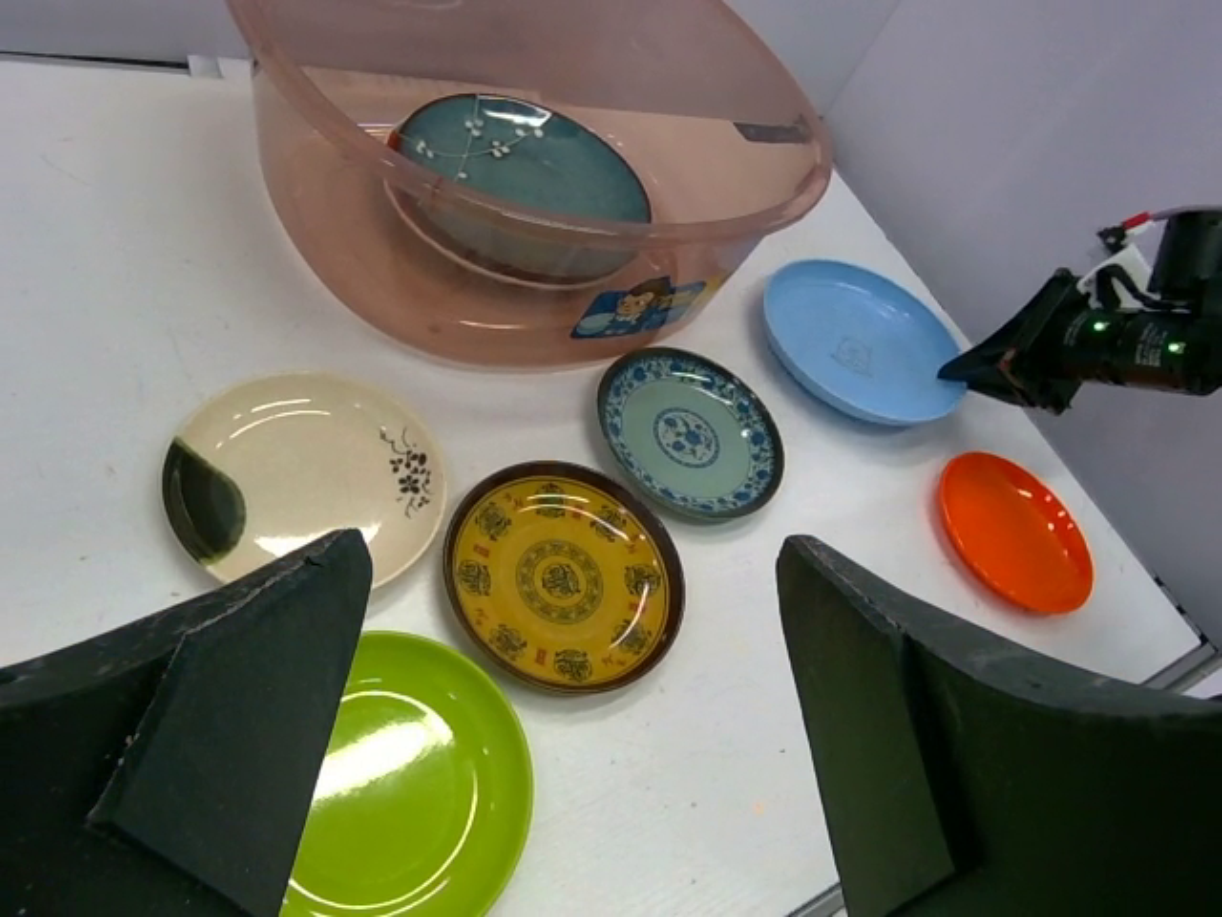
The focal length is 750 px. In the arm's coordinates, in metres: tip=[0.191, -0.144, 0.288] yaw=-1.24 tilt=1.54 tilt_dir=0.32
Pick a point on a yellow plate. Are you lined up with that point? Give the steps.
Yellow plate: pixel (562, 568)
Where the gripper would land, going straight down: (371, 823)
Offset right in the picture ≈ 0.087 m
Offset up in the picture ≈ 0.152 m
Picture right, in the arm's axes = (cos(yaw), sin(yaw)) = (cos(-1.24), sin(-1.24)) = (0.325, -0.946)
Picture up, in the arm's axes = (-sin(yaw), cos(yaw)) = (0.946, 0.325)
Move = offset right * picture right + offset up * picture up = 0.087 * (0.325, -0.946) + 0.152 * (0.946, 0.325) = (0.172, -0.033) m
Target = tip + move = (0.191, -0.144) + (0.172, -0.033) = (0.363, -0.177) m
Distance to move = sqrt(0.172^2 + (-0.033)^2) = 0.175 m
Lined up (within 0.02 m)? 0.175 >= 0.02, so no
